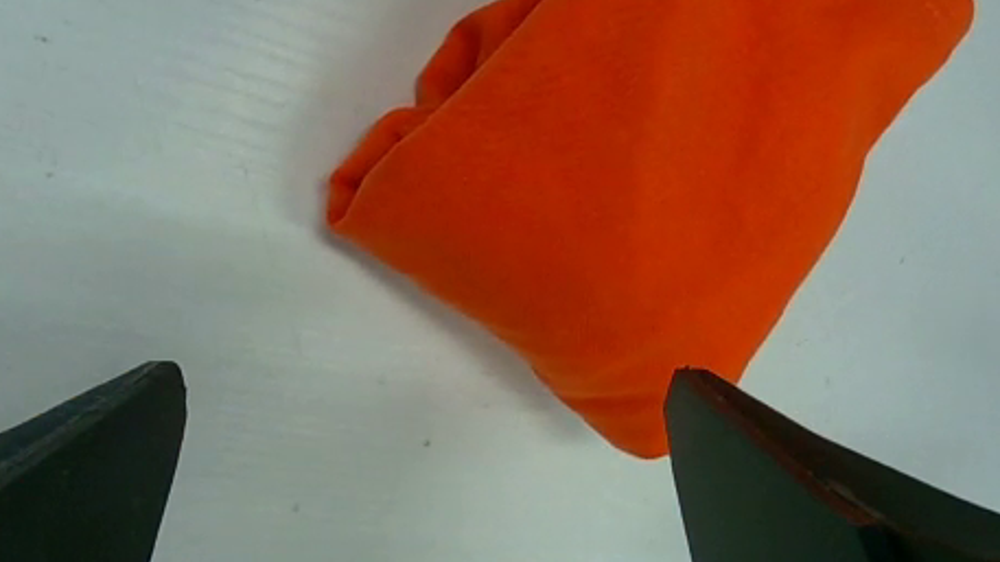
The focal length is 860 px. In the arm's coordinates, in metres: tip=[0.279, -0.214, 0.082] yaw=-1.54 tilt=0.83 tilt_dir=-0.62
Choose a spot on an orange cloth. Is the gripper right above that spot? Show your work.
Orange cloth: at (620, 169)
Spot straight below the gripper: (276, 300)
Gap right in the picture ≈ 0.061 m
Gap up in the picture ≈ 0.032 m
Picture right, in the arm's axes = (cos(yaw), sin(yaw)) = (cos(-1.54), sin(-1.54)) = (0.031, -1.000)
Picture up, in the arm's axes = (-sin(yaw), cos(yaw)) = (1.000, 0.031)
Move = gap right × picture right + gap up × picture up = 0.061 × (0.031, -1.000) + 0.032 × (1.000, 0.031) = (0.034, -0.060) m
Goal = tip + move = (0.279, -0.214) + (0.034, -0.060) = (0.313, -0.274) m
Distance to move = √(0.034² + (-0.060)²) = 0.069 m
Lined up (within 0.02 m)? 0.069 ≥ 0.02, so no
